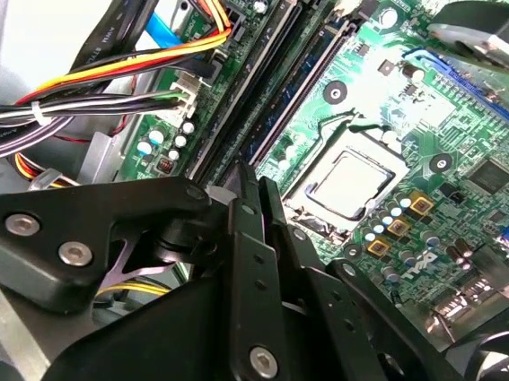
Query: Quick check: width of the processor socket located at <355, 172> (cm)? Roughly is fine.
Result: 6 centimetres.
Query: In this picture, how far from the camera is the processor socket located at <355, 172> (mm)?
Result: 198 millimetres.
